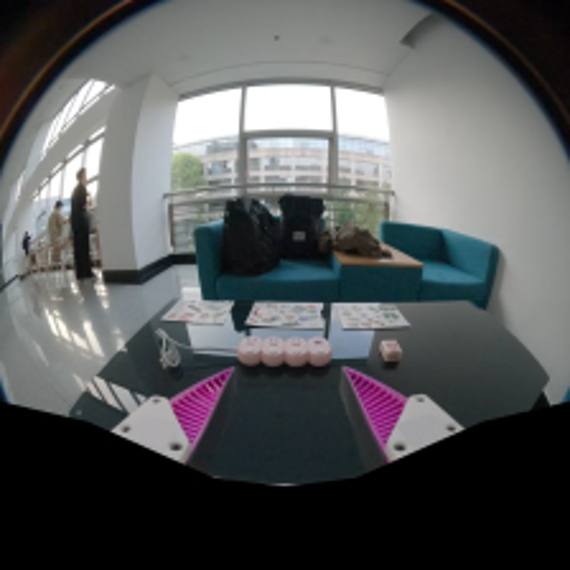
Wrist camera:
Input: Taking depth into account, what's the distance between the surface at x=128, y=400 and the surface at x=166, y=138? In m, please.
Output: 3.467
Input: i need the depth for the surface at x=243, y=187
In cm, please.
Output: 285.1
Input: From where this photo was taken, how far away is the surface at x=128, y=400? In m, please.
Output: 0.289
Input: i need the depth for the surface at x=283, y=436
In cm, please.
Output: 27.2
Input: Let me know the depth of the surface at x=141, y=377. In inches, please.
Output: 14.0
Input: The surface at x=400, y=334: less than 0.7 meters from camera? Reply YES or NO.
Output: YES
